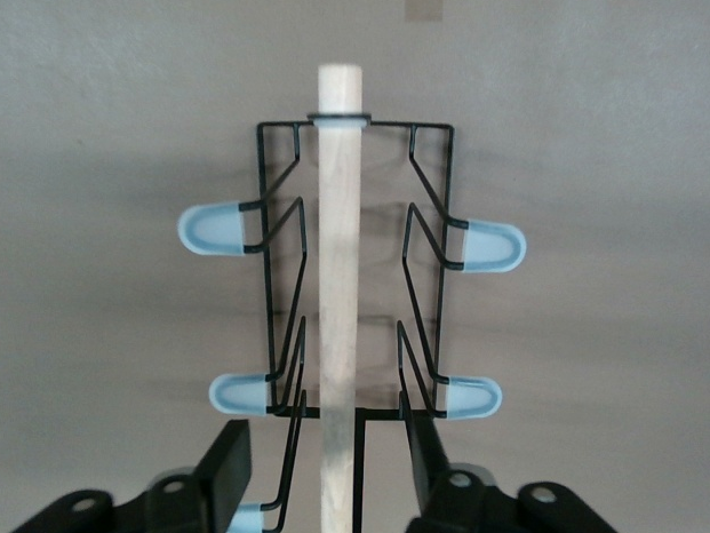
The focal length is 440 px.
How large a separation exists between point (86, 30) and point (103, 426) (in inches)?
12.21

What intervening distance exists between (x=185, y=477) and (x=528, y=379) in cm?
30.2

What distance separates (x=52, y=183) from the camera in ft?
1.056

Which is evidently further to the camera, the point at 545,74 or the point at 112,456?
the point at 112,456

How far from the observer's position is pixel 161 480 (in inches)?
4.46

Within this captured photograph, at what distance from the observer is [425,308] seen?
0.339m

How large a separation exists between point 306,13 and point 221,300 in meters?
0.210

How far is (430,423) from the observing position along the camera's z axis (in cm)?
15.2

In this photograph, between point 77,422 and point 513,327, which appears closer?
point 513,327

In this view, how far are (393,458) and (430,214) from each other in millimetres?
213

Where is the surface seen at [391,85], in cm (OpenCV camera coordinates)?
(2.4, -12.0, 29.3)

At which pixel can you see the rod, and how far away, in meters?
[338, 279], 0.143 meters

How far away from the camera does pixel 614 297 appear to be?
0.330 metres

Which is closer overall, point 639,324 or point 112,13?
point 112,13

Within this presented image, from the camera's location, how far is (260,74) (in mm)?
295

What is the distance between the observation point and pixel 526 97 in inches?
11.50

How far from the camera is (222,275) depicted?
0.337 meters

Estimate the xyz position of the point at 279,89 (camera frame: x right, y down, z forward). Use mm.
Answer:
(-50, -118, 297)
